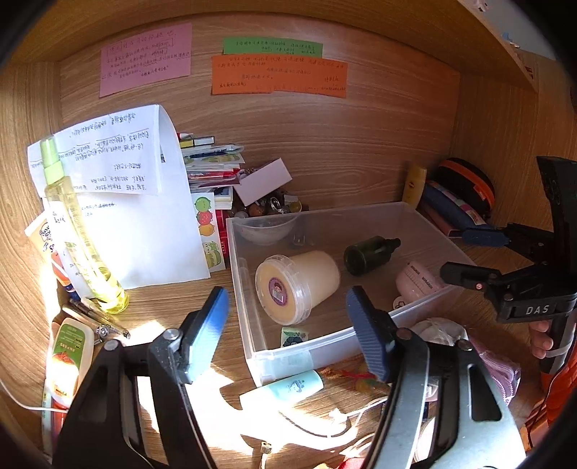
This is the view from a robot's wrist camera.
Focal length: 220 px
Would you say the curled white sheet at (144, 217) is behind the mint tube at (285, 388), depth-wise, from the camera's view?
yes
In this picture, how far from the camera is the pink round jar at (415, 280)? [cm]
19.5 cm
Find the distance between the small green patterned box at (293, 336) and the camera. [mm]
193 mm
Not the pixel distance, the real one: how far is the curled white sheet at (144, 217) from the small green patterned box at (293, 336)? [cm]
19.4 cm
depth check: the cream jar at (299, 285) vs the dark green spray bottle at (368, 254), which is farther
the dark green spray bottle
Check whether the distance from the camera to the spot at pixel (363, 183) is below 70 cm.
yes
